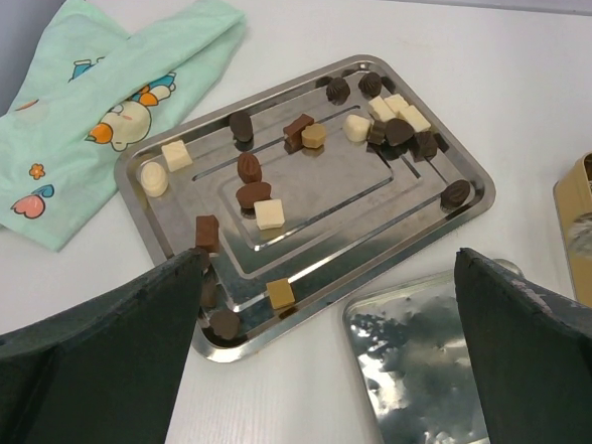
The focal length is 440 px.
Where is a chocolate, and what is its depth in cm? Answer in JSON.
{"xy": [253, 192], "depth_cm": 44.2}
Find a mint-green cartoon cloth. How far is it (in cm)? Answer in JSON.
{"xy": [28, 171], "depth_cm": 42.4}
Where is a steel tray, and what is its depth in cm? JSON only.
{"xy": [356, 192], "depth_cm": 46.8}
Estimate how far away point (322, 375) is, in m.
0.38
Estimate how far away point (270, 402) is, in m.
0.36
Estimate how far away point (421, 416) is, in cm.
36.2
